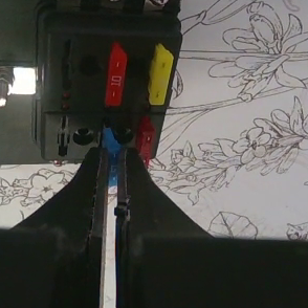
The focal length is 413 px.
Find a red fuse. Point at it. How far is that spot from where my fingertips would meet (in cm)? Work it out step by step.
Where the fingertips would meet: pixel (101, 158), depth ~ 14.9 cm
Red fuse: pixel (116, 75), depth ~ 13.5 cm
Forward = object depth - fingertip depth = 13.5 - 14.9 = -1.4 cm
Right of the fingertips ~ 0.5 cm
Down from the fingertips ~ -2.9 cm
Distance = sqrt(forward**2 + right**2 + down**2) = sqrt((-1.4)**2 + 0.5**2 + (-2.9)**2) = 3.3 cm
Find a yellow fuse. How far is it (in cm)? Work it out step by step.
Pixel: (161, 73)
Opposite edges: (154, 105), (165, 47)
Size in the image = sqrt((165 - 154)**2 + (105 - 47)**2) = 59 px
Actual size ~ 2.1 cm
Depth = focal length * actual size / size in the image = 413 * 2.1 / 59 = 14.7 cm
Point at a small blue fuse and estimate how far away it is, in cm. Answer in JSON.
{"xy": [110, 141], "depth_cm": 14.7}
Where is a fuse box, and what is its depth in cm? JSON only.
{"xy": [73, 64], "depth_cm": 13.7}
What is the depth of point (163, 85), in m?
0.138
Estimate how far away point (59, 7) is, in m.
0.138
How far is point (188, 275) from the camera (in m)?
0.032
